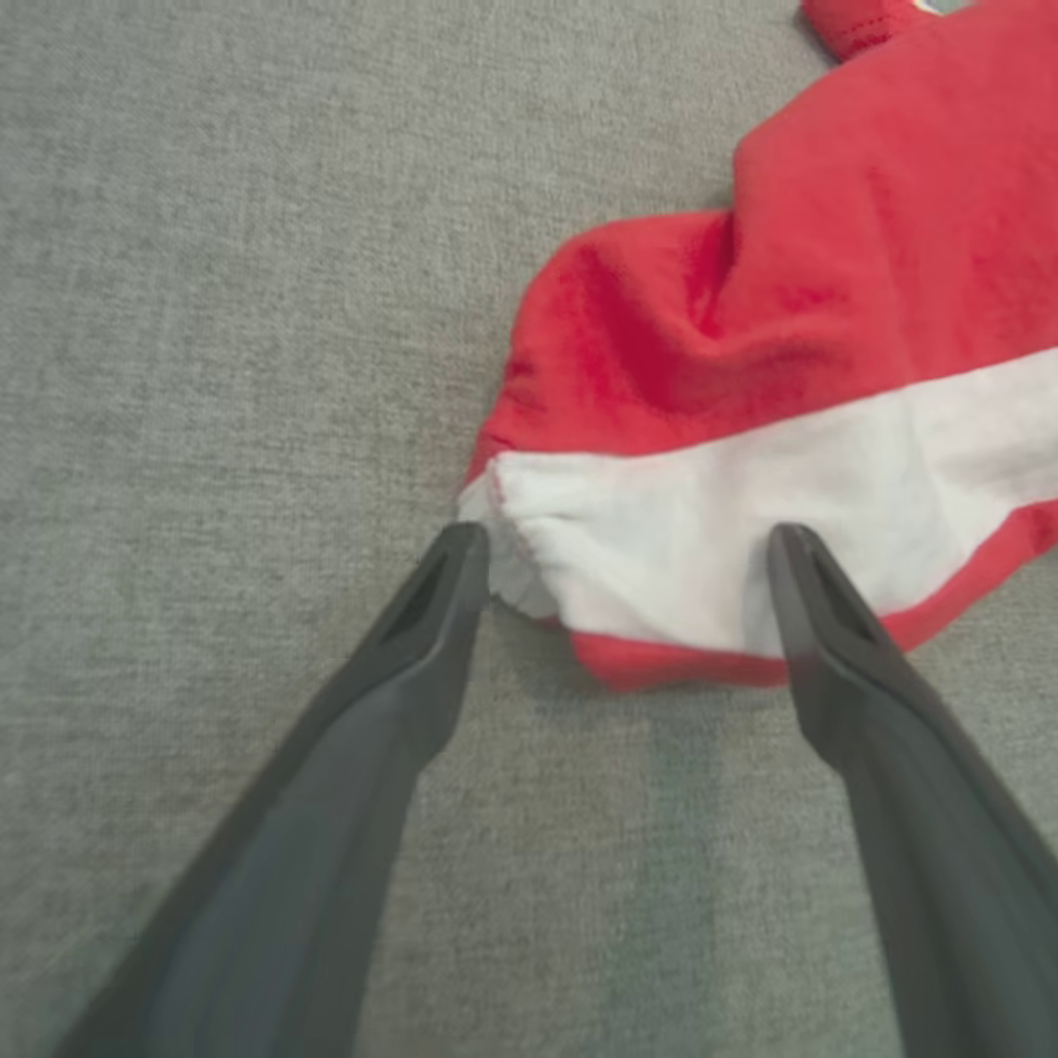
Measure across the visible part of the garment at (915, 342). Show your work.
Actual span: about 9.8 cm
Edge pixels: (815, 82), (1006, 575)
Apparent span = sqrt((1006 - 815)^2 + (575 - 82)^2) = 529 px
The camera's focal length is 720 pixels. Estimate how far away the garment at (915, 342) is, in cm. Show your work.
Distance from the camera = focal length * actual span / apparent span = 720 * 9.8 / 529 = 13.3 cm
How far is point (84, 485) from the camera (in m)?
0.10
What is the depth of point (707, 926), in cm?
11.2
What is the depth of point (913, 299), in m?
0.13
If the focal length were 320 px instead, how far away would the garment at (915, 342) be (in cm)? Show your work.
Distance from the camera = focal length * actual span / apparent span = 320 * 9.8 / 529 = 5.9 cm
